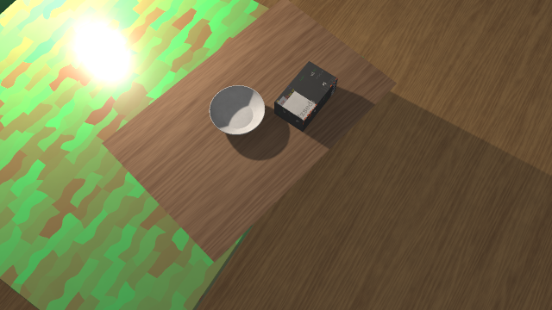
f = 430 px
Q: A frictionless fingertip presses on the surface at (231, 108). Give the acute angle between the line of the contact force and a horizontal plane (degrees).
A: ~88 degrees.
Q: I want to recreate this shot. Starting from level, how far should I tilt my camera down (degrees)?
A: ~68 degrees.
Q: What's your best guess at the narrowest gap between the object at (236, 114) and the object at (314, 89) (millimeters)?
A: ~23 millimeters.
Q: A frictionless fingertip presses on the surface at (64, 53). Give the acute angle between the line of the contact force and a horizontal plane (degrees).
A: ~90 degrees.
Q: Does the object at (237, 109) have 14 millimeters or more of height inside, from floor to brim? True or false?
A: True.
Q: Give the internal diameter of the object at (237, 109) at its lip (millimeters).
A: ~132 millimeters.
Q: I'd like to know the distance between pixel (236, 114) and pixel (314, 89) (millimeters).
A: ~200 millimeters.
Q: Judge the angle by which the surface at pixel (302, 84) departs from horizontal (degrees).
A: ~0 degrees.
